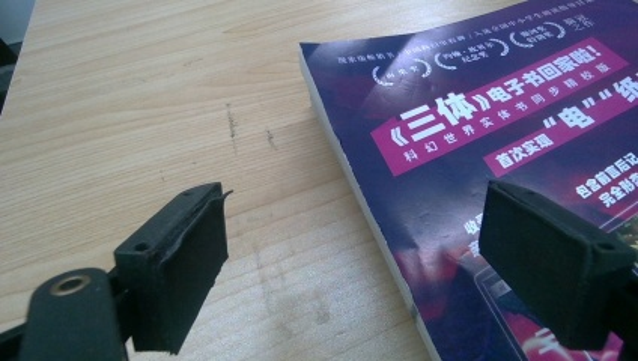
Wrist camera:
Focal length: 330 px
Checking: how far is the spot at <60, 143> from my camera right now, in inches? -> Roughly 8.0 in from the viewpoint.
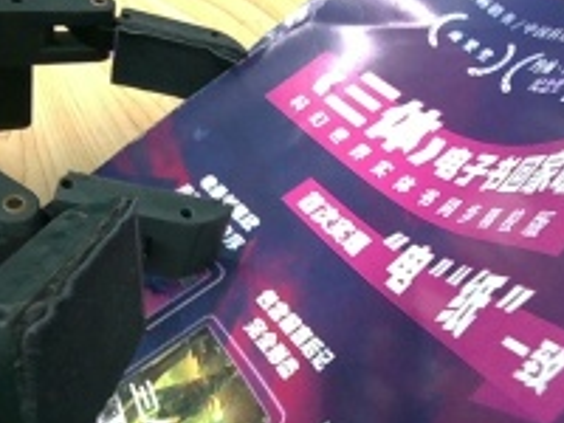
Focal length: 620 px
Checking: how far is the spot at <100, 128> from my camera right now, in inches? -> Roughly 10.7 in from the viewpoint.
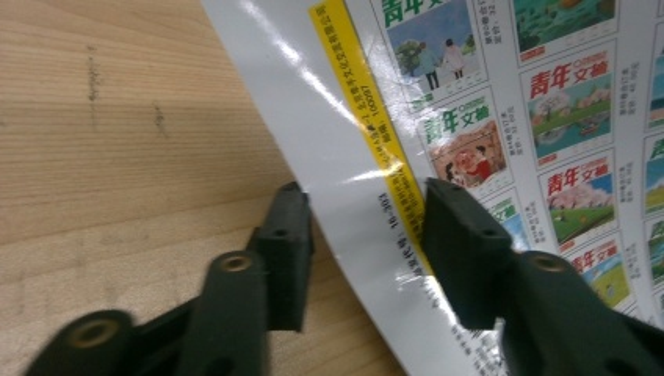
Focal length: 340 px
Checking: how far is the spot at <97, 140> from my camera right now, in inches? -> Roughly 4.6 in from the viewpoint.
